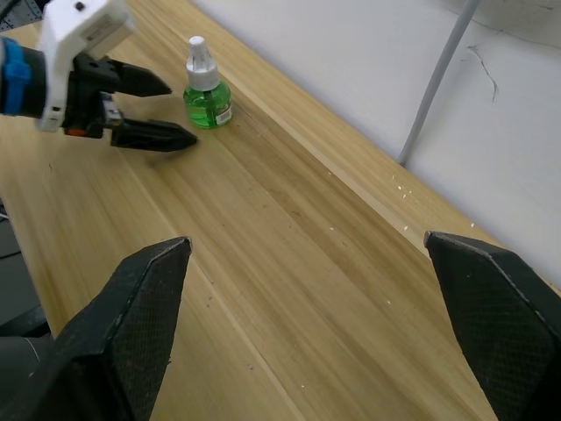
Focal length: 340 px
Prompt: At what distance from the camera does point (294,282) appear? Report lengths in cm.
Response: 26 cm.

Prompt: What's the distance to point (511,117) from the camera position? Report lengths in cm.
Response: 24 cm.

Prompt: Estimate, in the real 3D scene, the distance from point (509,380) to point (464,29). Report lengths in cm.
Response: 23 cm.

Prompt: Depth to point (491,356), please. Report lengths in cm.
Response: 7 cm.

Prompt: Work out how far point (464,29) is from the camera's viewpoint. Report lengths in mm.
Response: 220 mm.

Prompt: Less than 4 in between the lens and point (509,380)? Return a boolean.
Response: True

